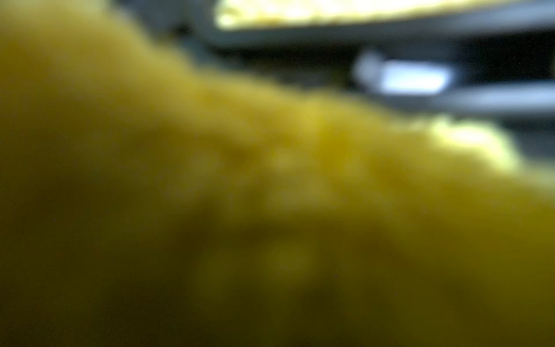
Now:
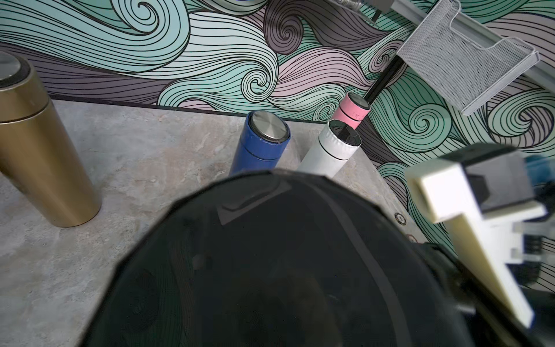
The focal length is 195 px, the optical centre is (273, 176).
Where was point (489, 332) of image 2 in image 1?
moved
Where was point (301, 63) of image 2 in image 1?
out of view
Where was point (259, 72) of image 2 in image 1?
out of view
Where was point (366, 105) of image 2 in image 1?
out of view
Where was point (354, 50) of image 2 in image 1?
out of view
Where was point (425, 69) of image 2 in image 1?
out of view
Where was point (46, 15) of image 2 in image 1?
out of view
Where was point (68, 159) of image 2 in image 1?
out of view
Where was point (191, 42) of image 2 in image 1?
out of view
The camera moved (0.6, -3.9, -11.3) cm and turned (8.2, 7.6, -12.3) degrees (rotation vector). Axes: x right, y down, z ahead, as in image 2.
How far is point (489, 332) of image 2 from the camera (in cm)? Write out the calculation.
Match in image 1: it moved, so can't triangulate
Depth by eye ~ 10.2 cm
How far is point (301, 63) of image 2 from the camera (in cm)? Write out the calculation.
Match in image 1: out of view, so can't triangulate
Depth by eye ~ 60.5 cm
